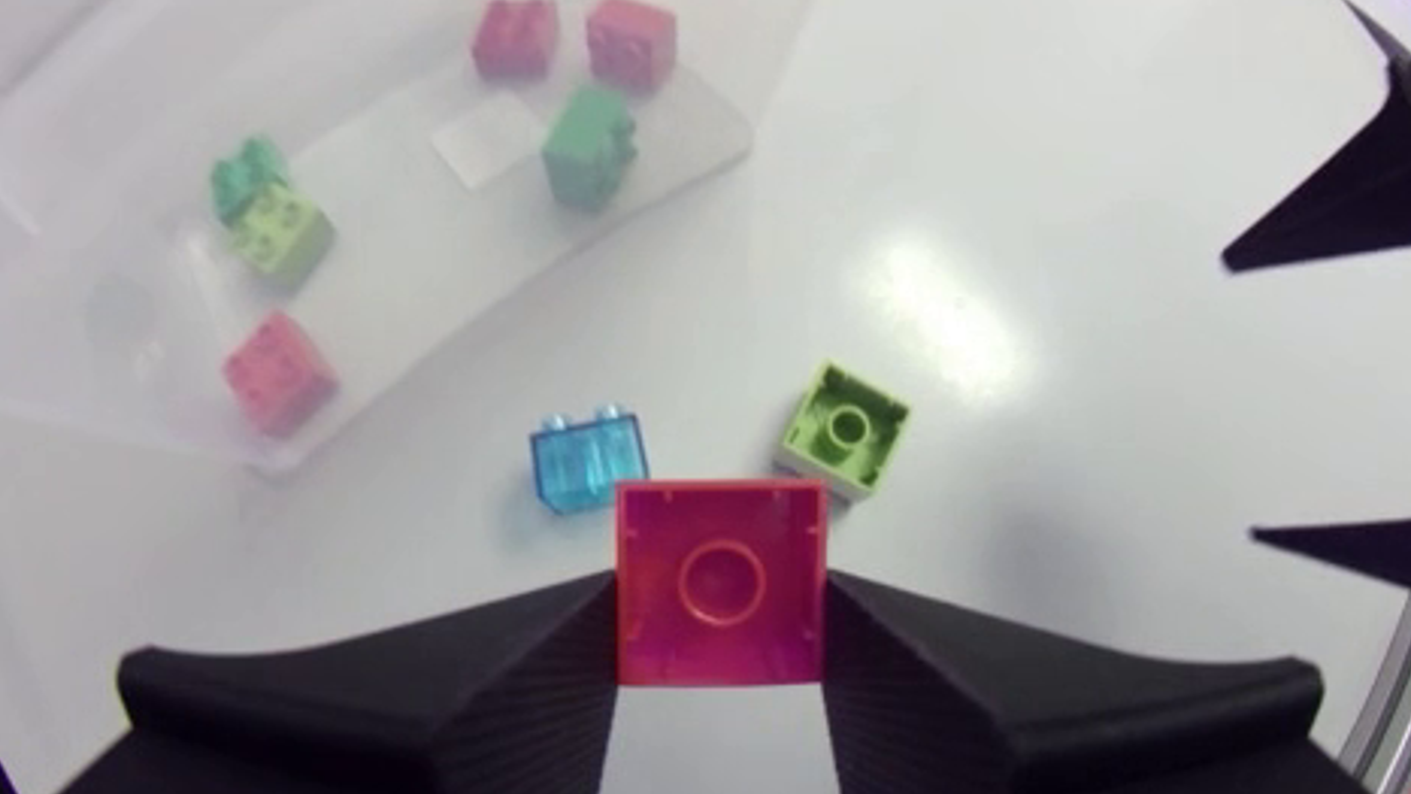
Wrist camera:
Is the teal green brick @ (588,140) to the right of the pink brick @ (280,377) or to the left of it, in the image?
Right

The teal green brick @ (588,140) won't move. To reach it, does the lime green brick @ (846,428) go up or down in the image?
Up

Toward the translucent blue duplo brick @ (588,453): must the pink brick @ (280,377) shift left or right in the frame?
Right

From the translucent blue duplo brick @ (588,453), in which camera directions and by how much does the lime green brick @ (846,428) lie? Left/right, up/down, forward/back please.
Right by 8 cm, up by 1 cm, forward by 2 cm

With the teal green brick @ (588,140) as the fixed target, is the pink brick @ (280,377) moved down or up in the image?
Up

Is the translucent blue duplo brick @ (588,453) less wide than 7 cm?
Yes

